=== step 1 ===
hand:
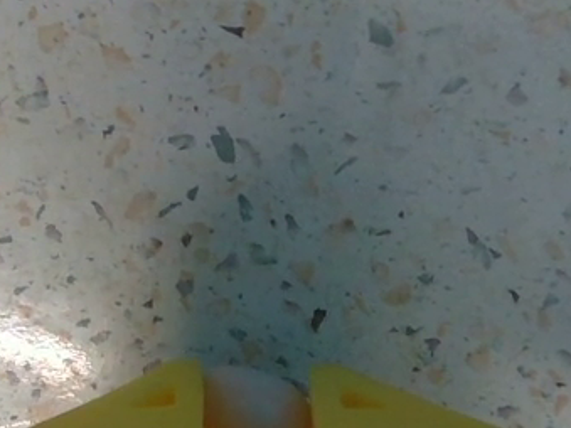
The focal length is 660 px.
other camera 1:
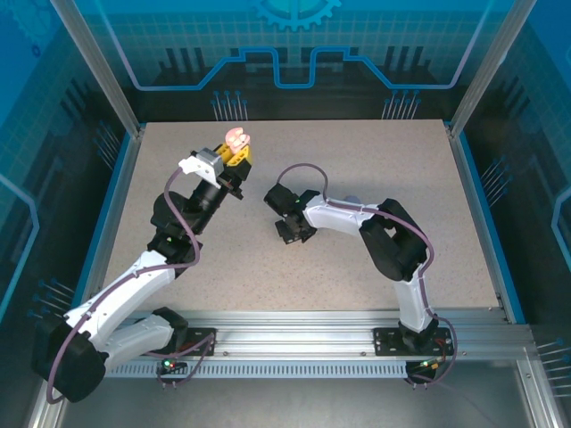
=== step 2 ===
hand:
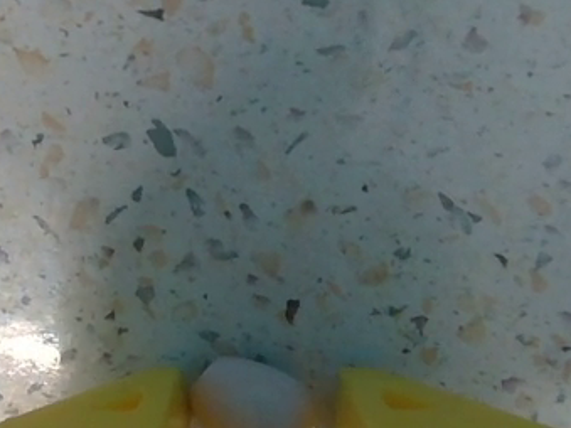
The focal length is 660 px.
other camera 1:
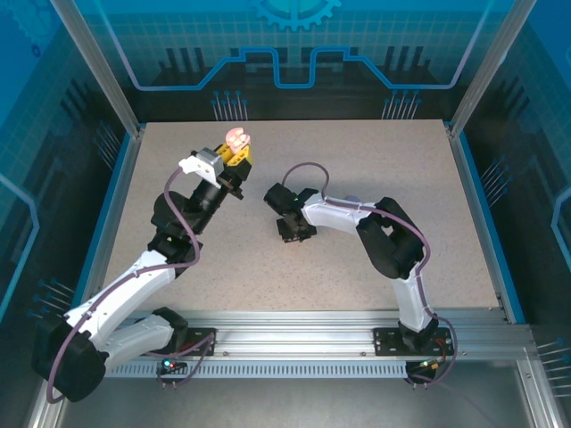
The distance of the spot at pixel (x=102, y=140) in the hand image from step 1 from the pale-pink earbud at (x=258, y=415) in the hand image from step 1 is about 43 millimetres.
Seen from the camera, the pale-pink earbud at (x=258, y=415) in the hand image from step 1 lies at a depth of 91 millimetres.
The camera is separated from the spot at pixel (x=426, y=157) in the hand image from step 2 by 87 millimetres.
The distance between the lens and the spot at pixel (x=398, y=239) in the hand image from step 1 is 98 millimetres.
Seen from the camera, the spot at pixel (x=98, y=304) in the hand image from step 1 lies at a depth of 97 millimetres.
